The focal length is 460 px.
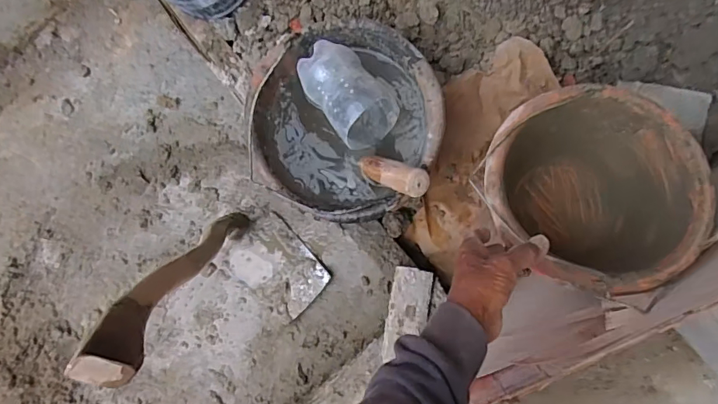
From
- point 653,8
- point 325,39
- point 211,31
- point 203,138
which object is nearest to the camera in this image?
point 325,39

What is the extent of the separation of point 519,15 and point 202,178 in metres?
0.786

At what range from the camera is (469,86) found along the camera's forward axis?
2.286 feet

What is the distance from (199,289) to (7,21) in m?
0.800

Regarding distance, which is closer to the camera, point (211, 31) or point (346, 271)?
point (211, 31)

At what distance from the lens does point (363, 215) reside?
584 mm

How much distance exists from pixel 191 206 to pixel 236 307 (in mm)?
267

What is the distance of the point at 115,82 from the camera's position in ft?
3.861

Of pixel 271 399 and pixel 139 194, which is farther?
pixel 139 194

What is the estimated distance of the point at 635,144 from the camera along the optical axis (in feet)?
1.998

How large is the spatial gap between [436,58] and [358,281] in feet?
1.716

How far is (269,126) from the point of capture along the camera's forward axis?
2.065 feet

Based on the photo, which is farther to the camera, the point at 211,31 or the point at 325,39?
the point at 211,31

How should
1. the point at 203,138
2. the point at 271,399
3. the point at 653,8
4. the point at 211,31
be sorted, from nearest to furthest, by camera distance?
the point at 653,8 → the point at 211,31 → the point at 271,399 → the point at 203,138

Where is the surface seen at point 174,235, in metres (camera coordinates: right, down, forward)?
(-0.441, 0.080, 1.105)

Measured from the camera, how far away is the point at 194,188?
3.661 feet

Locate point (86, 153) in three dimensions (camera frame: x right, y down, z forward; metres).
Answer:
(-0.685, -0.123, 1.161)

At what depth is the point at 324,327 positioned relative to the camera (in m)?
1.022

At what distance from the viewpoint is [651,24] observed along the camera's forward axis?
2.207ft

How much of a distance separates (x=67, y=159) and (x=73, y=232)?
0.612ft

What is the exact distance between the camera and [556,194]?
28.06 inches

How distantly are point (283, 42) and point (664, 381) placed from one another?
97.6 centimetres

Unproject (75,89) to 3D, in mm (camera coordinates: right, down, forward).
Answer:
(-728, -288, 1184)
